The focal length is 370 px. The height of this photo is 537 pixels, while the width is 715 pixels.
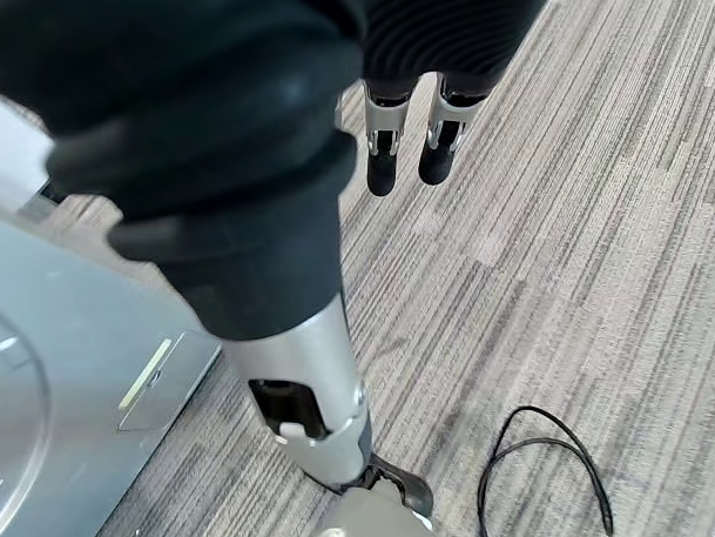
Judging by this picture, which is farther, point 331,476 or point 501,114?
point 501,114

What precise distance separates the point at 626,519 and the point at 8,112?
3.778 ft

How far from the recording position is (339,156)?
6.6 cm

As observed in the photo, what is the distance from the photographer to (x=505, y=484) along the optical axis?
526 mm

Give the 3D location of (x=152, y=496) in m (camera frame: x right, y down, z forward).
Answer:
(-0.315, 0.349, 0.549)

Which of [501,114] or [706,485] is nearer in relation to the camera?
[706,485]

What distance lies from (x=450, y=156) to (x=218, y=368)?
557 mm

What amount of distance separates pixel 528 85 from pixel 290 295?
0.873m

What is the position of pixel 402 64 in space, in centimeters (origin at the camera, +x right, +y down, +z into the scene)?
(0.9, -4.3, 8.0)

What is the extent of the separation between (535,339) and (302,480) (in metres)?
0.415

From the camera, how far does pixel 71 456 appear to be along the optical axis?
1.314 ft

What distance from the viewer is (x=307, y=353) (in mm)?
81

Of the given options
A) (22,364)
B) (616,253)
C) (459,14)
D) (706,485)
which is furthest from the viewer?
(616,253)

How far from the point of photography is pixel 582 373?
0.568 meters

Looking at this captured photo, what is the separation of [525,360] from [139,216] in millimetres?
619

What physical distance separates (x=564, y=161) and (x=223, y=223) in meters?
0.785

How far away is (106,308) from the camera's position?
1.211 ft

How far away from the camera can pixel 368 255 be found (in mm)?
667

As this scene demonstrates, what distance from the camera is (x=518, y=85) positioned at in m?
0.778

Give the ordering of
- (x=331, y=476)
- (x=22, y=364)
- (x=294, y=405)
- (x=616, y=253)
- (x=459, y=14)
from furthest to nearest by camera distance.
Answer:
(x=616, y=253) → (x=22, y=364) → (x=331, y=476) → (x=294, y=405) → (x=459, y=14)

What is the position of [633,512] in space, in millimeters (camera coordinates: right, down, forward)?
(373, 331, 500)

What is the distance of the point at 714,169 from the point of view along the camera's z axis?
673mm

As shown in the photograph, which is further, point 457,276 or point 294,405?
point 457,276
